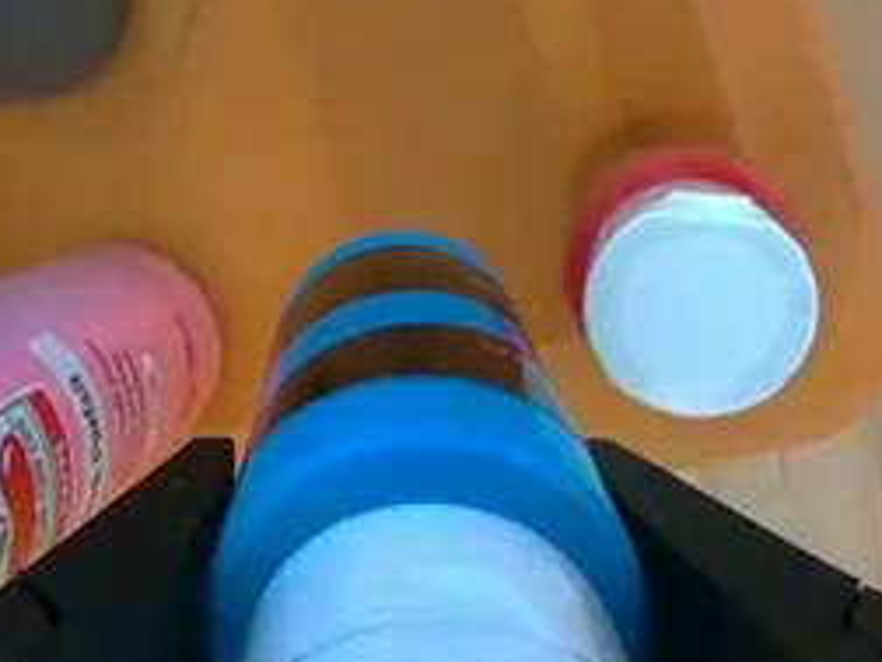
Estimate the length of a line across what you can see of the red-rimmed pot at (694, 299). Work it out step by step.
Actual span ~ 2.7 cm
Opposite edges: (589, 349), (786, 222)
Span in pixels = sqrt((786 - 589)**2 + (349 - 222)**2) = 234 px
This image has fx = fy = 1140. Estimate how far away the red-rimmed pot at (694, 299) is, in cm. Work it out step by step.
Depth = focal length * actual span / span in pixels = 1140 * 2.7 / 234 = 13.2 cm
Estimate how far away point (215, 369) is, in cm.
25.2
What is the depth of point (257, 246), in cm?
25.3
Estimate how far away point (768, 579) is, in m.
0.075
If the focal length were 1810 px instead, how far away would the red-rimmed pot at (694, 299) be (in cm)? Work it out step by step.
Depth = focal length * actual span / span in pixels = 1810 * 2.7 / 234 = 20.9 cm
